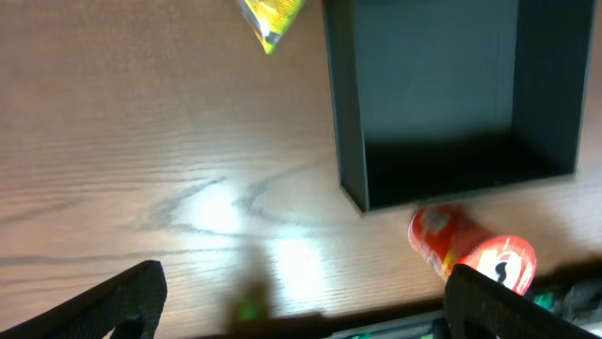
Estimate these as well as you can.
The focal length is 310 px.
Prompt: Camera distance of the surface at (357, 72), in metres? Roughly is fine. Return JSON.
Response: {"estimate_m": 0.23}

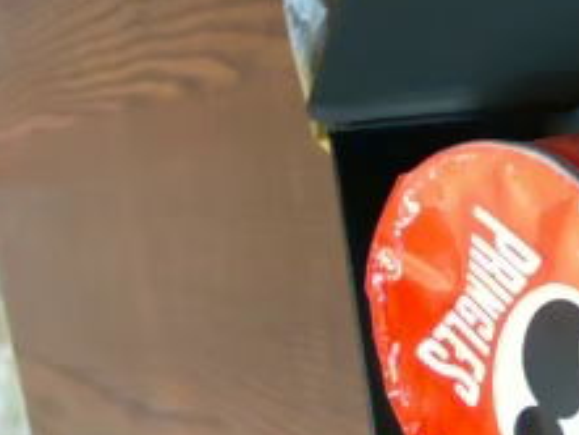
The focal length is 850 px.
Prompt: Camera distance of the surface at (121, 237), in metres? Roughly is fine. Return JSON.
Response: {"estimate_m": 0.57}

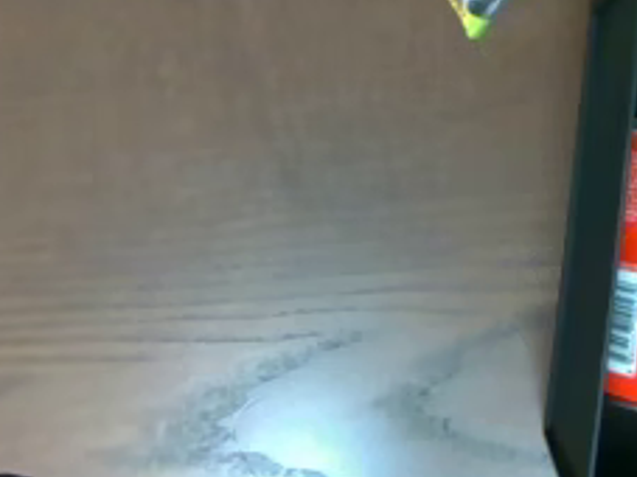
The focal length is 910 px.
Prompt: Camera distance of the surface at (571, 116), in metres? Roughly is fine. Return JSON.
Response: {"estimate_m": 0.36}

